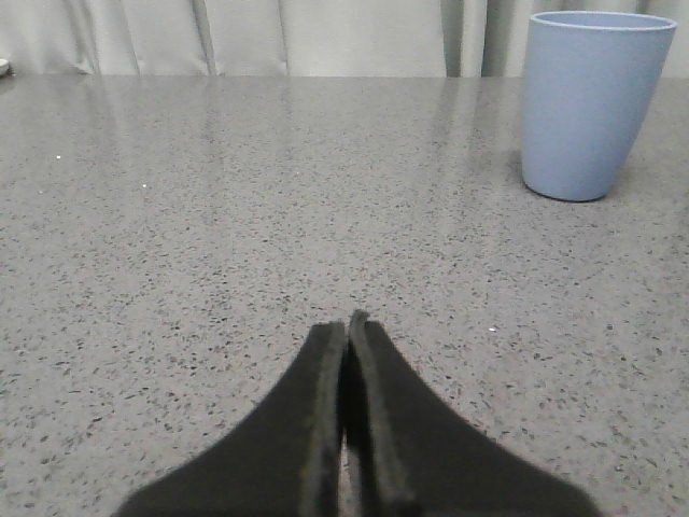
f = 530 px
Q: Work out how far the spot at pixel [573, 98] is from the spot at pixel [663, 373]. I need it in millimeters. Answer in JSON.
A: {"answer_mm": 162}
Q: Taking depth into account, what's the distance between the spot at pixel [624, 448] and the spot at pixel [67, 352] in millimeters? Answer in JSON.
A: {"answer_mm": 208}
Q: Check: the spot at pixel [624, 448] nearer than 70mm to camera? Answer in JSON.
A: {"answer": false}
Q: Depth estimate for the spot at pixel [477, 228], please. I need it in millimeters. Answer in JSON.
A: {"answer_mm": 307}
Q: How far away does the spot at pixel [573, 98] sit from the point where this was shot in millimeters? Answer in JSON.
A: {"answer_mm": 300}
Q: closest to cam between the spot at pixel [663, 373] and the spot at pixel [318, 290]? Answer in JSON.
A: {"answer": "spot at pixel [663, 373]"}
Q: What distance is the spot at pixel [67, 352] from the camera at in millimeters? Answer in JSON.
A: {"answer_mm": 214}
